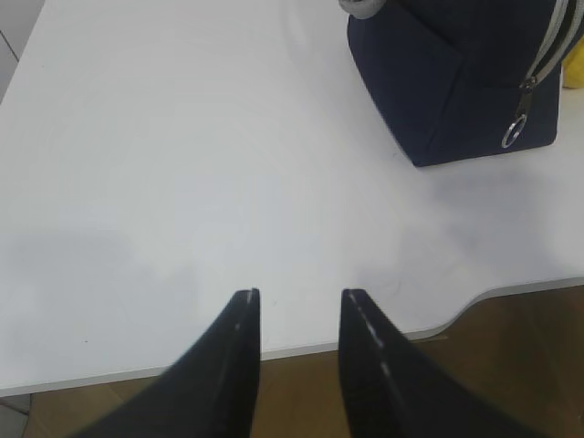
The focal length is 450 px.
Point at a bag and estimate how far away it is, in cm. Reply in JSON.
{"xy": [456, 82], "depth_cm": 34.2}
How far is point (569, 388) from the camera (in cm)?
95.5
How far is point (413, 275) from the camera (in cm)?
36.6
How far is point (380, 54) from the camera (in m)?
0.432
